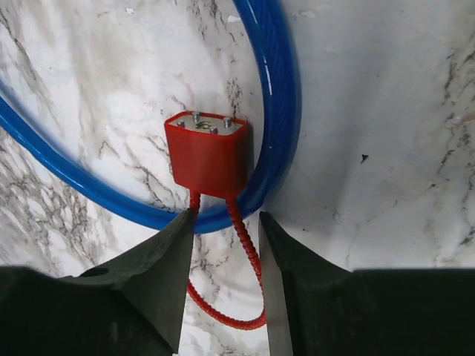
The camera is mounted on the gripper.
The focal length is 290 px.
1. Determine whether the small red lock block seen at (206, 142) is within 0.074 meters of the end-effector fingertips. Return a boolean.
true
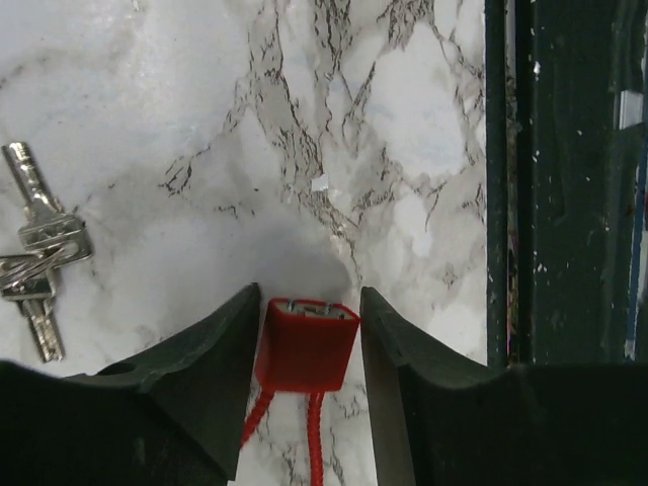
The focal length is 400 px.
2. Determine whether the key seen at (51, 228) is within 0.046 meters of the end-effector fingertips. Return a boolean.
false
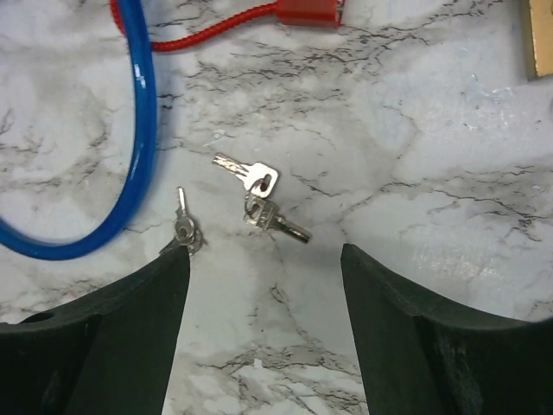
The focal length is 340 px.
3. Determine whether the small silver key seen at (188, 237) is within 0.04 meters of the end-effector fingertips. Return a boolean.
false
